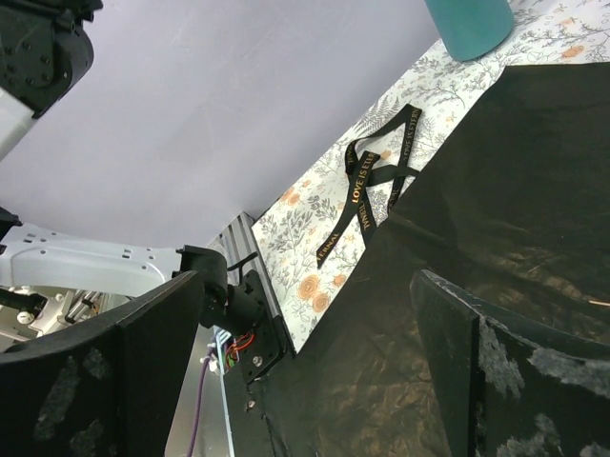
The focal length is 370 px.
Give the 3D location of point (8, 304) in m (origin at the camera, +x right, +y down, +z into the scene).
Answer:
(-1.001, 0.239, 1.228)

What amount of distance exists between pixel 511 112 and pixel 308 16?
406mm

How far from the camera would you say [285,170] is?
0.804 meters

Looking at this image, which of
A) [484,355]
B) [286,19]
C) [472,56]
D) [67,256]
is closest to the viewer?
[484,355]

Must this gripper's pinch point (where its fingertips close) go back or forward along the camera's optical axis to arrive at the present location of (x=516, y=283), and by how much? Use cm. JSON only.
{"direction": "forward", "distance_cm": 19.3}

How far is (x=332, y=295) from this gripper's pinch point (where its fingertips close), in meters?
0.356

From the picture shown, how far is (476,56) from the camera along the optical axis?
563mm

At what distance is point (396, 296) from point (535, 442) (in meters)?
0.352

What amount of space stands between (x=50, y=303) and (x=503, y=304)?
56.94 inches

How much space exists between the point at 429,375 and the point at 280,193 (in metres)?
0.557

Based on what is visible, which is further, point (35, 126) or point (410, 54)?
point (410, 54)

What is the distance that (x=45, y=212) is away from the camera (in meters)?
0.705

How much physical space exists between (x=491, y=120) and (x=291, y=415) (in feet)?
1.425

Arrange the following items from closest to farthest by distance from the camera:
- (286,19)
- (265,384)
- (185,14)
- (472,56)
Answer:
(265,384), (472,56), (185,14), (286,19)

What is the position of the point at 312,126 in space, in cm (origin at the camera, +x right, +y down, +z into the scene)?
(0.7, -22.0, 77.0)

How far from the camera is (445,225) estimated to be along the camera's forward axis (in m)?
0.426

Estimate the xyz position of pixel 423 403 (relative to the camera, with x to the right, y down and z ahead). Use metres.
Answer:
(0.105, 0.156, 0.339)

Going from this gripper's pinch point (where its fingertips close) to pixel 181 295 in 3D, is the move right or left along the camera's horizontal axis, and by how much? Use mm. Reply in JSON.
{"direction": "left", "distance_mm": 41}

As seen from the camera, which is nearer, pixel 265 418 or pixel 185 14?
pixel 265 418

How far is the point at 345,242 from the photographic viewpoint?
54.0cm

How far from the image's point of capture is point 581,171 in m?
0.359

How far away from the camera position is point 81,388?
71 mm

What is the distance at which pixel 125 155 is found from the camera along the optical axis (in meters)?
0.695

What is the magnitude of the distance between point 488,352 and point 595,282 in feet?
0.938

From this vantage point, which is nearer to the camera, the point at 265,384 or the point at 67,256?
the point at 67,256

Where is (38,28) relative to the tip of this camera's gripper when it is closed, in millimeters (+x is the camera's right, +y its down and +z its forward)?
(-207, -178, 136)

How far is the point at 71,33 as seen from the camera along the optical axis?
0.311 m
